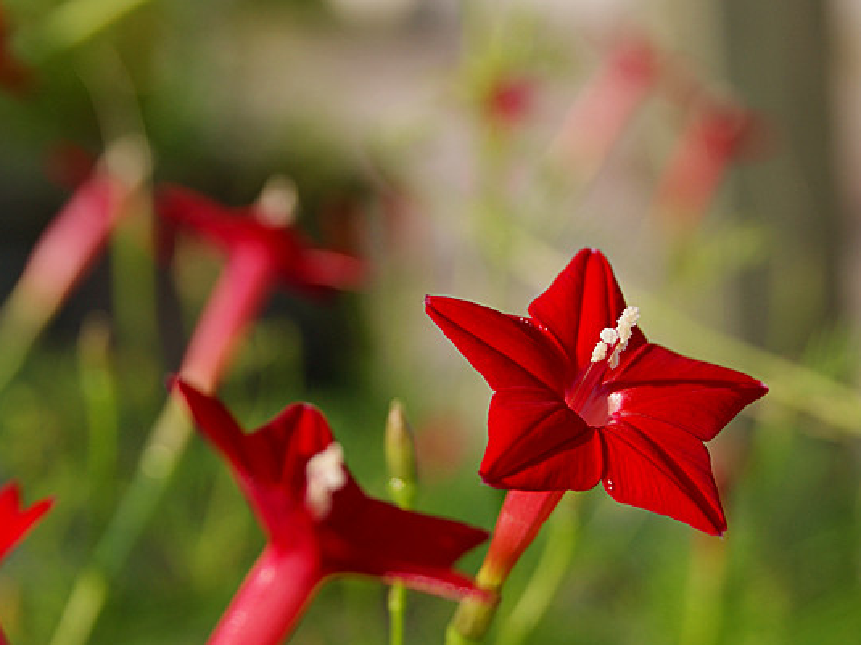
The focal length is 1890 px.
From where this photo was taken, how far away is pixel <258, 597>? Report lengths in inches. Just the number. 4.9
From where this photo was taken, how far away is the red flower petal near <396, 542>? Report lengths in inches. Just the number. 4.6
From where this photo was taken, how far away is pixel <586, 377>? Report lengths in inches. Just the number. 4.9
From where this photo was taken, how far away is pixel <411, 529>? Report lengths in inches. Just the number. 4.6
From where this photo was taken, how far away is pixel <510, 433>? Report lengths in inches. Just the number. 4.4
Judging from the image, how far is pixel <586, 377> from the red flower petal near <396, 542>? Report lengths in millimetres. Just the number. 18
